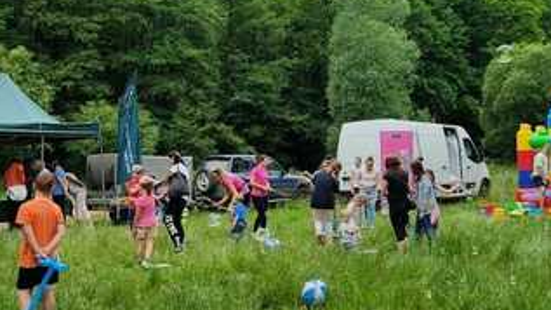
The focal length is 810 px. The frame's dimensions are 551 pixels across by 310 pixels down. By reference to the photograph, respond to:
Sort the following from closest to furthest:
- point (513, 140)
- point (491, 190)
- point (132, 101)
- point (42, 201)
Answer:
point (42, 201), point (132, 101), point (491, 190), point (513, 140)

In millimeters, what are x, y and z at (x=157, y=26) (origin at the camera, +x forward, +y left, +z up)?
(38385, 5466, 5987)

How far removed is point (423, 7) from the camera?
52248mm

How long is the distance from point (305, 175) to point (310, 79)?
2247 cm

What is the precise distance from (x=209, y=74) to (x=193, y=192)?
18661mm

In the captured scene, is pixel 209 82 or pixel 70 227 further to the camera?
pixel 209 82

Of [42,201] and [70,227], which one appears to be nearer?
[42,201]

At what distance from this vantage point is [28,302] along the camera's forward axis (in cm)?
747

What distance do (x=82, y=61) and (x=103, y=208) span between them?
1334cm

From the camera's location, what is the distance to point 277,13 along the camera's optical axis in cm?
4933

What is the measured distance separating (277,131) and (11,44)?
53.6 ft

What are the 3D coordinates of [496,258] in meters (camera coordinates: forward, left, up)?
(9.87, -2.75, -1.30)

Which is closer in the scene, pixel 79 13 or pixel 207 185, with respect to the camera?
pixel 207 185

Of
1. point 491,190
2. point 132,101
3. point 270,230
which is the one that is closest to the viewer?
point 270,230

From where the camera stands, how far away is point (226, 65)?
45.6 m

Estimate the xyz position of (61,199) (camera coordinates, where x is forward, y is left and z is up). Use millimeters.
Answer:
(15989, 4022, -829)

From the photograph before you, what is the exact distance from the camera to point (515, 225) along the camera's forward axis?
46.6 ft

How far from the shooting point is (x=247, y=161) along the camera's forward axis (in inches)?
1008

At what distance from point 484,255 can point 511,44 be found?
162 feet

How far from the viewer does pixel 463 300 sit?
7507 mm

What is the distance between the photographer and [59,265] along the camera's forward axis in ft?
24.5

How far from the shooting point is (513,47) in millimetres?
51403

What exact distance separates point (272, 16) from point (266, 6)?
0.86m
